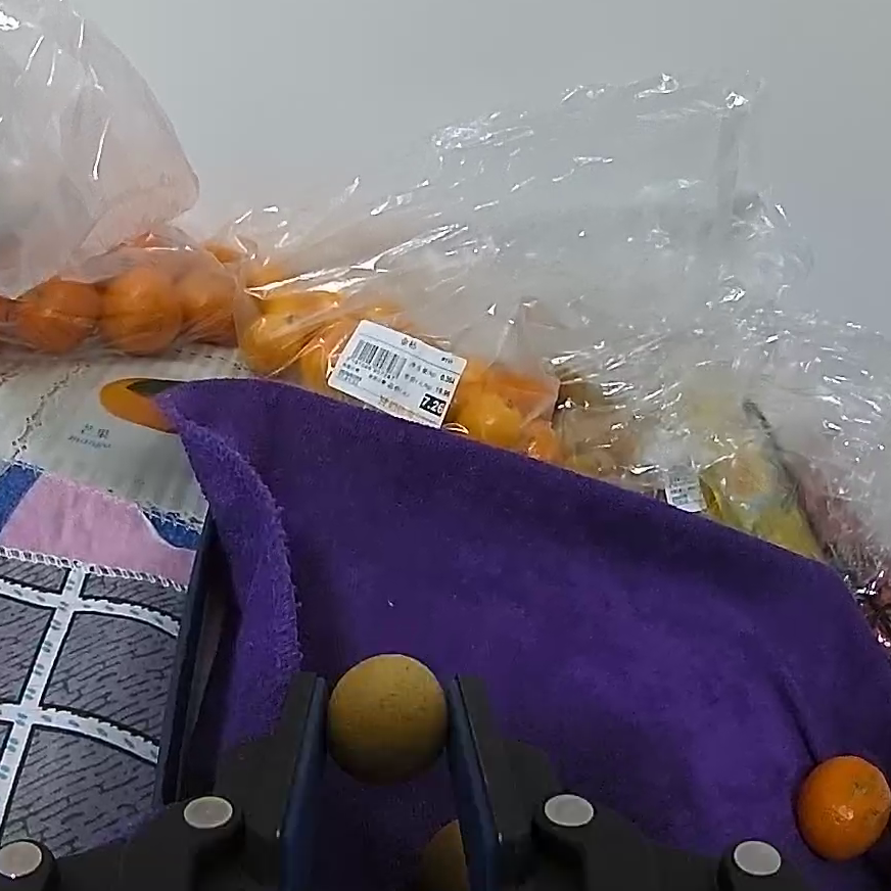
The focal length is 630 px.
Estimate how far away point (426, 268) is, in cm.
27.9
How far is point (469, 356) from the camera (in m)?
0.287
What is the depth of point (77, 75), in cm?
13.2
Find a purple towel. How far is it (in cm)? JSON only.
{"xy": [681, 664], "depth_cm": 23.3}
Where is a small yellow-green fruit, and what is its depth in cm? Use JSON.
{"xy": [385, 710], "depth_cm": 10.7}
